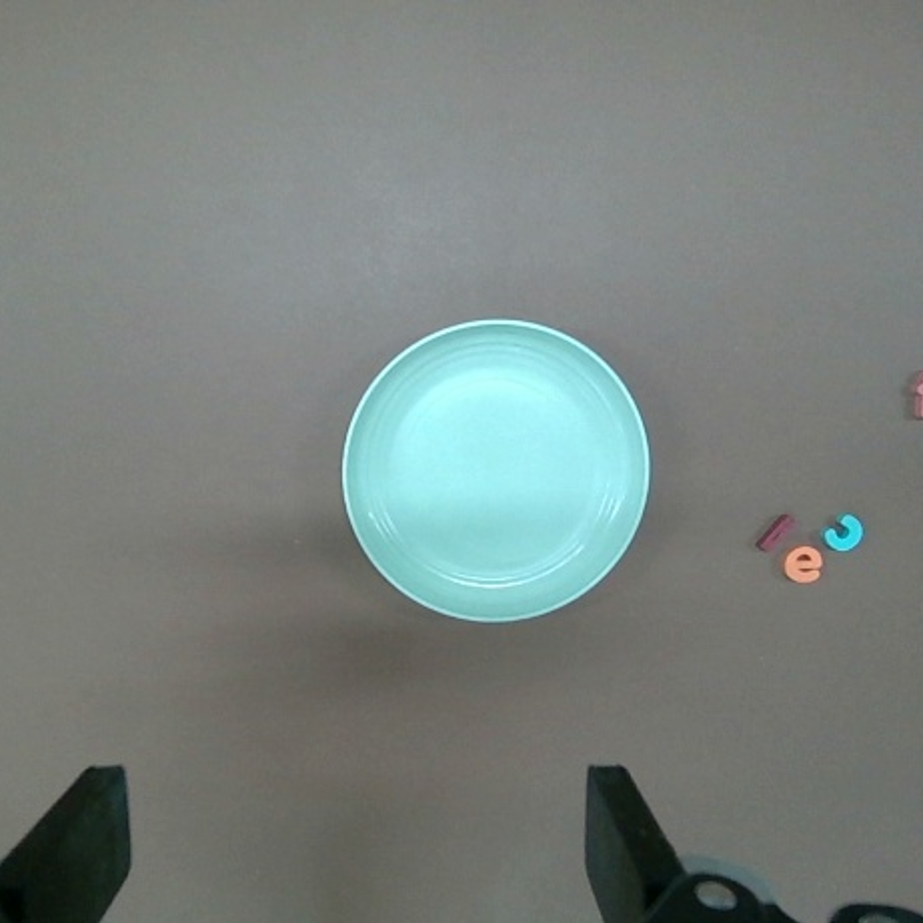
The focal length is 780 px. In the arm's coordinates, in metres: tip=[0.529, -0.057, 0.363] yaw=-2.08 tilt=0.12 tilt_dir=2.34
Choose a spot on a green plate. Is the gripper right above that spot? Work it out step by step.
Green plate: at (497, 475)
Spot straight below the gripper: (412, 473)
Offset right in the image ~ 0.057 m
Offset up in the image ~ -0.001 m
Image right, in the arm's axes = (cos(yaw), sin(yaw)) = (cos(-2.08), sin(-2.08)) = (-0.487, -0.873)
Image up, in the arm's axes = (-sin(yaw), cos(yaw)) = (0.873, -0.487)
Move = offset right * image right + offset up * image up = 0.057 * (-0.487, -0.873) + (-0.001) * (0.873, -0.487) = (-0.029, -0.049) m
New position = tip + move = (0.529, -0.057) + (-0.029, -0.049) = (0.500, -0.106) m
Distance to move = sqrt((-0.029)**2 + (-0.049)**2) = 0.057 m
Lined up (within 0.02 m)? 0.057 >= 0.02, so no
